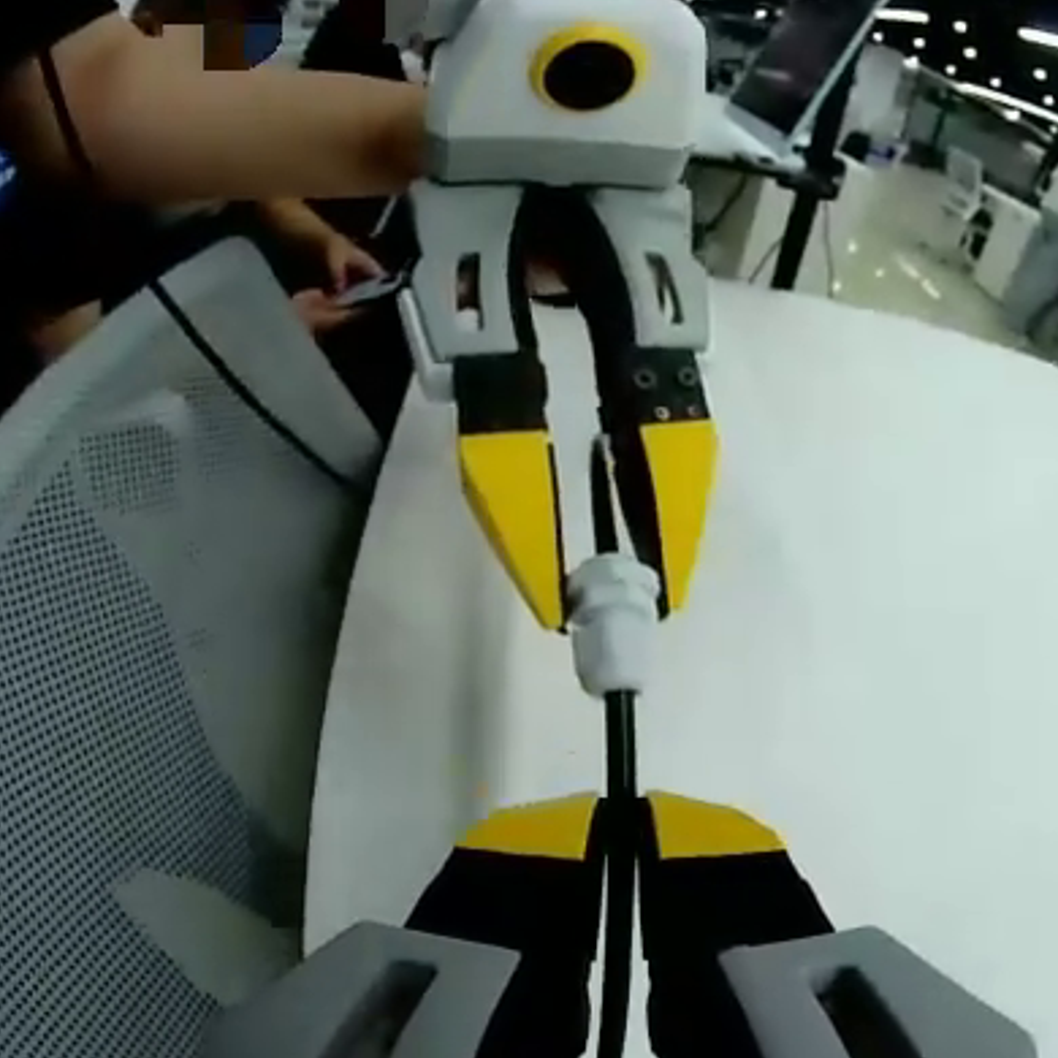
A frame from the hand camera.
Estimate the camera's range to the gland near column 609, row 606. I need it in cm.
Approximately 12.5 centimeters.
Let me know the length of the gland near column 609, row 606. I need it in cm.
Approximately 3.0 centimeters.
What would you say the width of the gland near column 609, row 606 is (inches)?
Approximately 0.8 inches.
